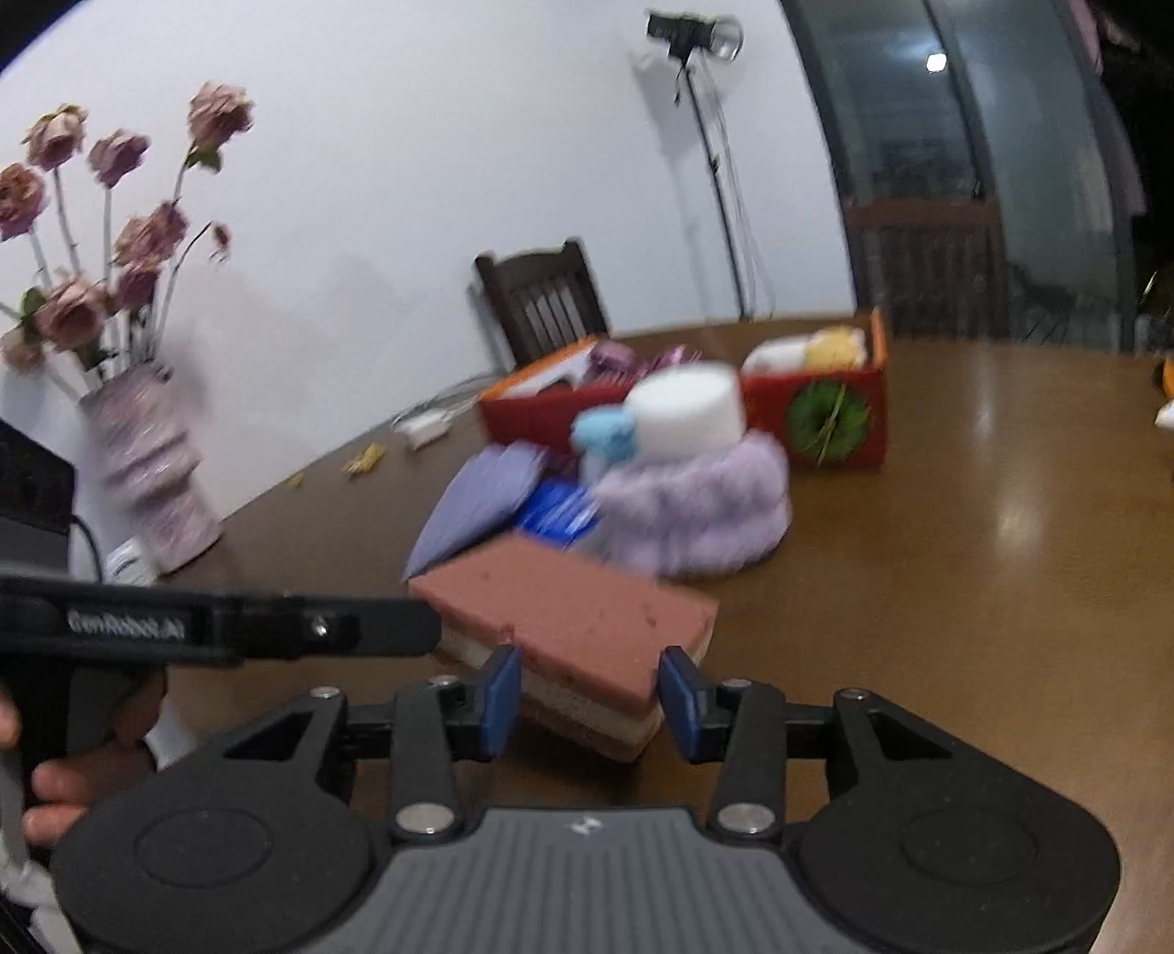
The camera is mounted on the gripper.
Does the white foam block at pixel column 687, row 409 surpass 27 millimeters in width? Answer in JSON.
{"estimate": true}
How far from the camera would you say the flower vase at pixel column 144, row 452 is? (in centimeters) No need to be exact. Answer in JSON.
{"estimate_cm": 45}
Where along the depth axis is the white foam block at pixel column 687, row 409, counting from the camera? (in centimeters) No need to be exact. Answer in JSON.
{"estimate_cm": 26}
